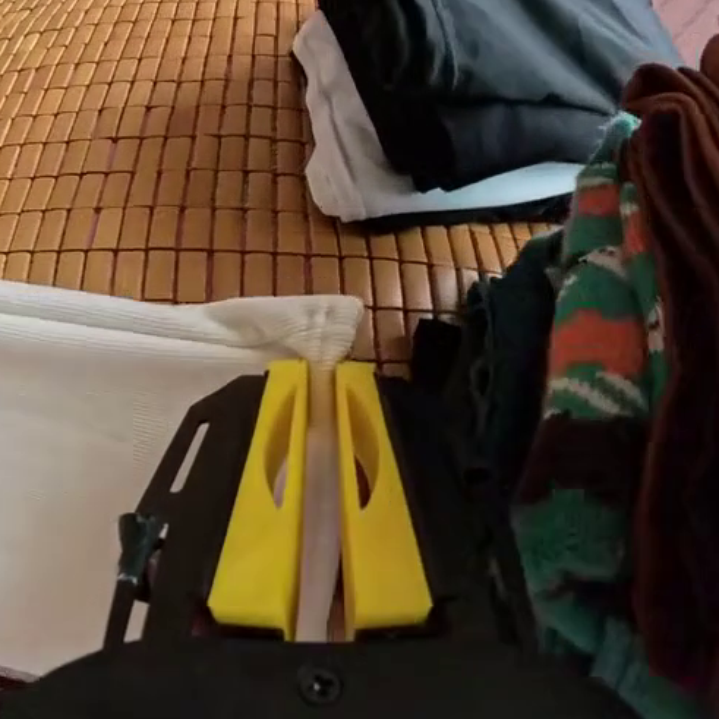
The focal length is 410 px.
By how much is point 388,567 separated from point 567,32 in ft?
0.890

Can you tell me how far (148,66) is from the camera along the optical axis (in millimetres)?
289

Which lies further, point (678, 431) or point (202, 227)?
point (202, 227)

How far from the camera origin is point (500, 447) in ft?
0.523

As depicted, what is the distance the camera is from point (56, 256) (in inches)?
9.10

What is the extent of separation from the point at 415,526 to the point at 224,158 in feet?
0.980

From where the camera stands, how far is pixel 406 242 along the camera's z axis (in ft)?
0.966

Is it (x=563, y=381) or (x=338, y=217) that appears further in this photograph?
(x=338, y=217)

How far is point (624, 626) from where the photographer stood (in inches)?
3.81

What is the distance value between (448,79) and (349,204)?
0.362ft

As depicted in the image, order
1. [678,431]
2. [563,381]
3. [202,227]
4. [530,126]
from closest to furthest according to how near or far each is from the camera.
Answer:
[678,431] < [563,381] < [530,126] < [202,227]

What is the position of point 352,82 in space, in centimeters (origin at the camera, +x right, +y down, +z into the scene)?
(-0.2, -19.7, 25.6)

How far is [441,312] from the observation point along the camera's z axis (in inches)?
11.29

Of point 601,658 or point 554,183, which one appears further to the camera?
point 554,183

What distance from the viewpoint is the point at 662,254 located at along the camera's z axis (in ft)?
0.364

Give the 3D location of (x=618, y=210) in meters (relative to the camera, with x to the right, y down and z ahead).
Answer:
(0.115, -0.065, 0.156)

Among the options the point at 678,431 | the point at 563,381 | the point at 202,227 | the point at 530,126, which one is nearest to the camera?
the point at 678,431

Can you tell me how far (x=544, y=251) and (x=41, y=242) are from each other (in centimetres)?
31.9

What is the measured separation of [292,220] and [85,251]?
0.148 m

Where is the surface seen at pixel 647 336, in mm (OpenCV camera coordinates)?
(98, -8, 121)

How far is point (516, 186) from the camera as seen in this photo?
10.83 inches

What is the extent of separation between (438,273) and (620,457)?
0.213 meters

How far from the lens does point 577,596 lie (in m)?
0.113
